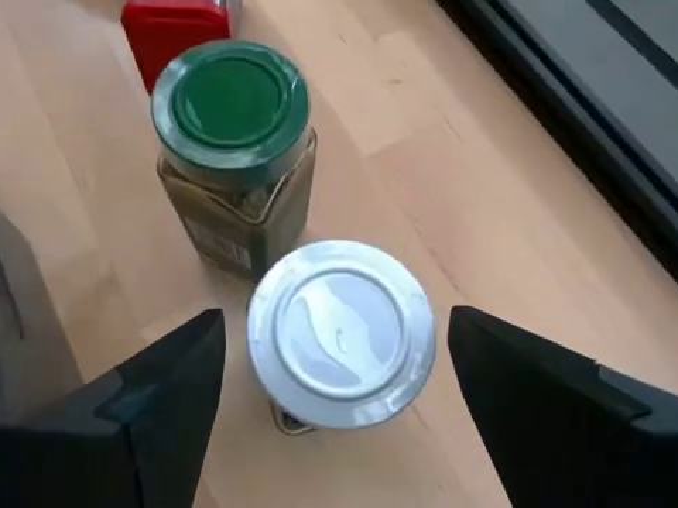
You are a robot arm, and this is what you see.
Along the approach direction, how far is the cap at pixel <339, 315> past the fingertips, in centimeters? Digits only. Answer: 0.7
